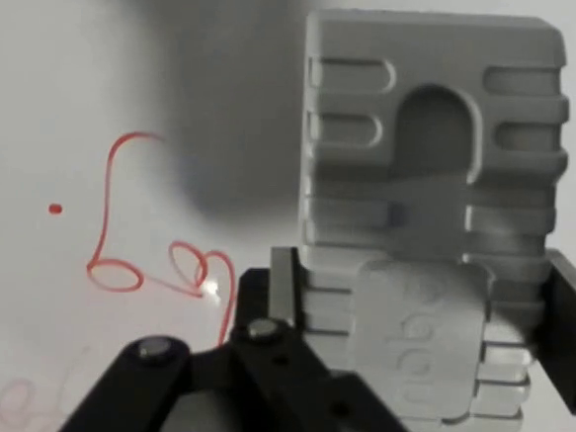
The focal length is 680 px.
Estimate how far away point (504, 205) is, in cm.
14.7
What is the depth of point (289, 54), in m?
0.29
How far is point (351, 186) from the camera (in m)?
0.15
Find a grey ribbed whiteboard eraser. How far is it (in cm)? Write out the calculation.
Location: (435, 159)
Endpoints: (299, 221), (549, 232)
Size in the image = √((549 - 299)² + (232 - 221)²) = 250 px
Actual size ≈ 5.5 cm
Depth = focal length × actual size / size in the image = 680 × 5.5 / 250 = 15.0 cm
